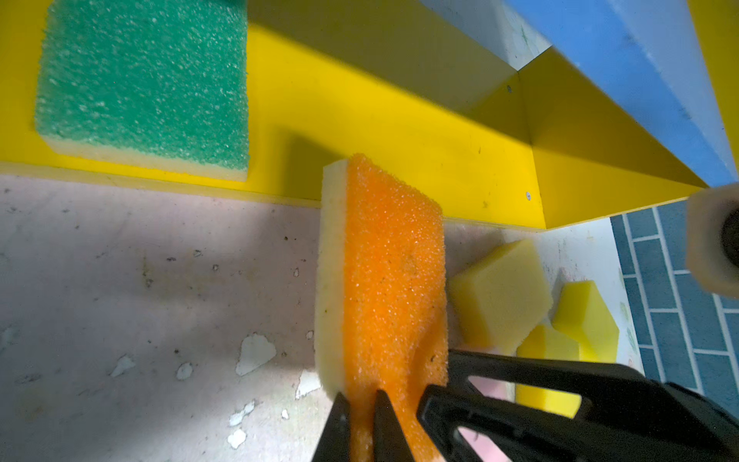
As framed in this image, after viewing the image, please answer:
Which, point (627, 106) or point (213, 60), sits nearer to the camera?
point (627, 106)

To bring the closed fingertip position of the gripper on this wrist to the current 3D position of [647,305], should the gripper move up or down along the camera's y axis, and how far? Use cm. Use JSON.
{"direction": "down", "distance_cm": 4.0}

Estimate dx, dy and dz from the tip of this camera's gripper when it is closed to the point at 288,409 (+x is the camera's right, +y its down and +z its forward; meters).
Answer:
(-0.039, 0.031, 0.051)

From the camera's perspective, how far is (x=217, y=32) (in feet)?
0.41

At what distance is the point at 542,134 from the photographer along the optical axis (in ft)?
1.02

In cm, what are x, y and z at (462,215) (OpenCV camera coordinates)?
(9.2, -3.1, 23.4)

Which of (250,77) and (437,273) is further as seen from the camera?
(250,77)

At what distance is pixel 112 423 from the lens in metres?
0.11

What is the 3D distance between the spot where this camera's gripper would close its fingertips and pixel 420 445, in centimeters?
3.7

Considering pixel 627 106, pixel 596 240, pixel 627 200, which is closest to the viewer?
pixel 627 106

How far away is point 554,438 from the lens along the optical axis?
0.09 m

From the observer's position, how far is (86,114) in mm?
96

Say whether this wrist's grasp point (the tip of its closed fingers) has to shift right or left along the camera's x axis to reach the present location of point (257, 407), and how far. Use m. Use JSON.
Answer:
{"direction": "left", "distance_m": 0.054}

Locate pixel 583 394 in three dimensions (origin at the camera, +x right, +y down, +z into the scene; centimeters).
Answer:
(10.3, 6.0, 11.9)

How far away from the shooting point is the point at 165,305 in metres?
0.12

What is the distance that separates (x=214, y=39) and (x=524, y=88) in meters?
0.36

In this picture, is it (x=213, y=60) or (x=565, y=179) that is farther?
(x=565, y=179)

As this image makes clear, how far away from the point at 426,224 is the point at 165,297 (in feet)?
0.43

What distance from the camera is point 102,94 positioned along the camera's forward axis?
9.9cm

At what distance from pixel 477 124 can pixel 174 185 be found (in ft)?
0.89

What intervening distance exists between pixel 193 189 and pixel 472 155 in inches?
9.41

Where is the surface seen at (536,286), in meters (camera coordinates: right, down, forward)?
(0.172, 0.031, 0.252)

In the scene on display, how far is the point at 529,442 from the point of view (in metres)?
0.09

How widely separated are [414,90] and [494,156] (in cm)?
11.5

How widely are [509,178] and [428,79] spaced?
0.437 ft

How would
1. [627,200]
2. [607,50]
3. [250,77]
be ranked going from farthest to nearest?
1. [627,200]
2. [250,77]
3. [607,50]

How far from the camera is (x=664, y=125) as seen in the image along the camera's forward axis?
10.6 cm
